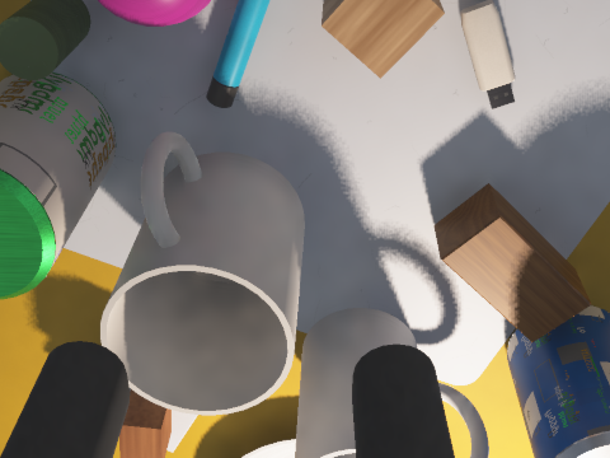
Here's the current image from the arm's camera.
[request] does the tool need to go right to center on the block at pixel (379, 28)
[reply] Yep.
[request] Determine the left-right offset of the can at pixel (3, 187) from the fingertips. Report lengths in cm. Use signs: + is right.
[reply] -11.5
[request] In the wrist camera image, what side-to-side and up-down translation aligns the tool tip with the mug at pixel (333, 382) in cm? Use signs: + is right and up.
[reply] [2.6, -20.4]
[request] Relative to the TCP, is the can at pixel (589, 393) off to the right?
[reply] Yep.
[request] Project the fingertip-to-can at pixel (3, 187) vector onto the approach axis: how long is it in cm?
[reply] 18.3
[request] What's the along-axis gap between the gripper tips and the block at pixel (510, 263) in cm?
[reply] 25.0
